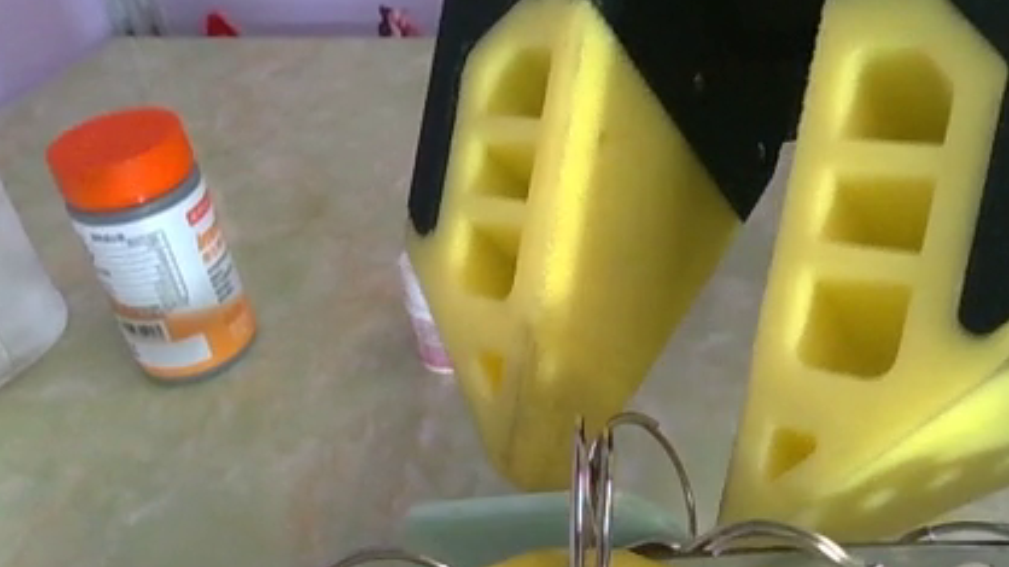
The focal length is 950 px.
Question: The bottle seen at [126, 174] less wide than 0.08m? Format: JSON
Answer: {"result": true}

Question: Okay, and how long is the bottle seen at [126, 174] (meters)? Format: JSON
Answer: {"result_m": 0.115}

Question: what is distance of the bottle seen at [126, 174] to the camera
Give it in meters. Format: JSON
Answer: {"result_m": 0.356}

